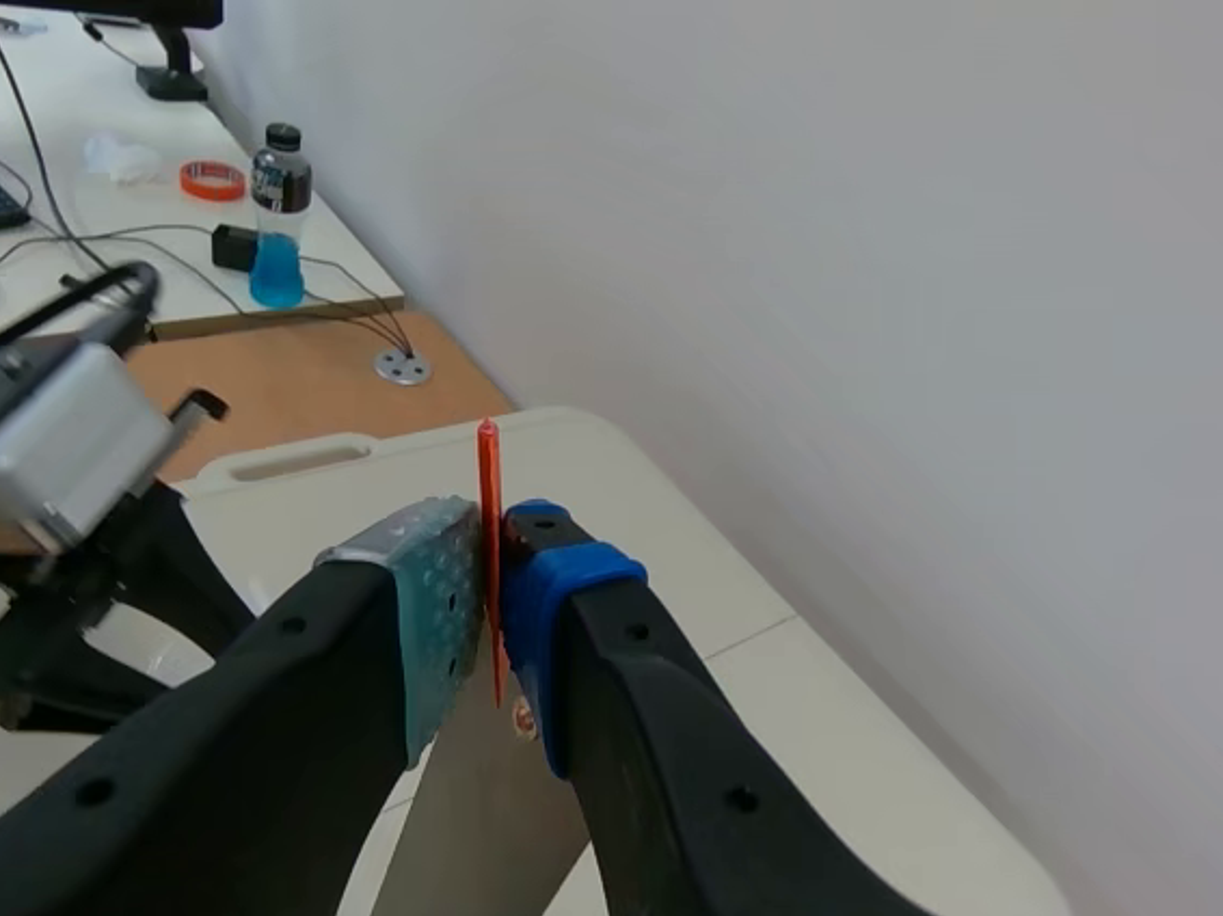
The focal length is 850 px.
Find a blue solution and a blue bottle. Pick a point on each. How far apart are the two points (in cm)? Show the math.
Blue solution: pixel (279, 286), depth ≈ 109.3 cm
Blue bottle: pixel (284, 182), depth ≈ 98.5 cm
Offset in the image plane ≈ 10.2 cm
Depth offset = 109.3 - 98.5 = 10.8 cm
Distance = √(offset in the image plane² + depth offset²) = √(10.2² + 10.8²) = 14.9 cm
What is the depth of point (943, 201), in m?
0.603
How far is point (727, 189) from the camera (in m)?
0.748
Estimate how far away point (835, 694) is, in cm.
58.2
